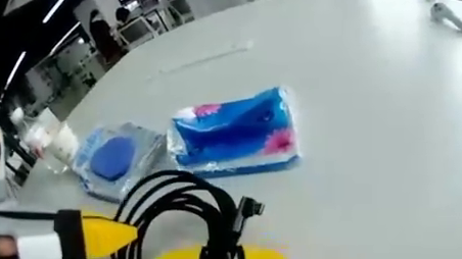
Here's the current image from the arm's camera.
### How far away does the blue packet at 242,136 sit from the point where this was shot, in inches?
8.7 in.

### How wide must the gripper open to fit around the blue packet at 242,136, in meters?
I'd estimate 0.134 m.

